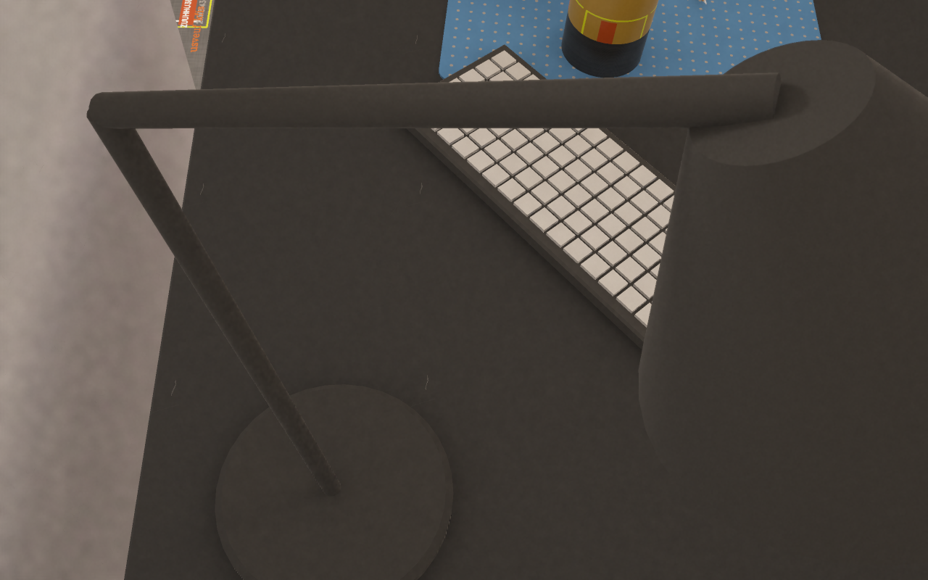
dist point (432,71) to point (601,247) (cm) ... 24
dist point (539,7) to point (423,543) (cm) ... 53
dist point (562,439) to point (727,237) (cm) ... 42
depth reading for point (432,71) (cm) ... 78
